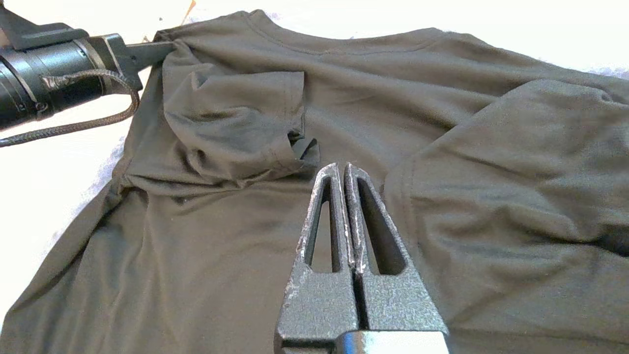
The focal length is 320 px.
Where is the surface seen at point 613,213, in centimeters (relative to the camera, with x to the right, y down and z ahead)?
(16.0, 1.8, 16.6)

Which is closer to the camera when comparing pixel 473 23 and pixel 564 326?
pixel 564 326

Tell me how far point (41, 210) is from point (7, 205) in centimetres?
5.8

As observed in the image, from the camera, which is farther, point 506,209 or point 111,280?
point 111,280

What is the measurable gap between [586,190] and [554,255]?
1.71 inches

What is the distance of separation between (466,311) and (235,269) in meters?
0.162

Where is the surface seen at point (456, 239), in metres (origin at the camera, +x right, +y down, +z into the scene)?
(0.091, 0.039, 0.203)

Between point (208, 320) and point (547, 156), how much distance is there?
0.261m

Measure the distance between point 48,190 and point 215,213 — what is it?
0.236 meters

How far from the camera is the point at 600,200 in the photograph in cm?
17.3

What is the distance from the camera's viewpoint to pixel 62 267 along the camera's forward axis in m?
0.282

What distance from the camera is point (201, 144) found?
0.263 metres

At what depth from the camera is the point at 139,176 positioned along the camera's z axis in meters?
0.285

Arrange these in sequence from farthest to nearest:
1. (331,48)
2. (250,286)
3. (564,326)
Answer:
1. (331,48)
2. (250,286)
3. (564,326)

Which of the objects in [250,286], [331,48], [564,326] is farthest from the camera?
[331,48]

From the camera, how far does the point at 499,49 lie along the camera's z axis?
0.798ft

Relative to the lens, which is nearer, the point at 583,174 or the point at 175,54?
the point at 583,174

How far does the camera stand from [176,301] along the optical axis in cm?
24.8

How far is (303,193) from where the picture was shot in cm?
25.3

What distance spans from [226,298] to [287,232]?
6.7cm

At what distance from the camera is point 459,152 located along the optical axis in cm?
22.1

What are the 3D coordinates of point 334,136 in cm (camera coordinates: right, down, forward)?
(1.6, -3.6, 26.2)

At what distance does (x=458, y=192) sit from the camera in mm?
213
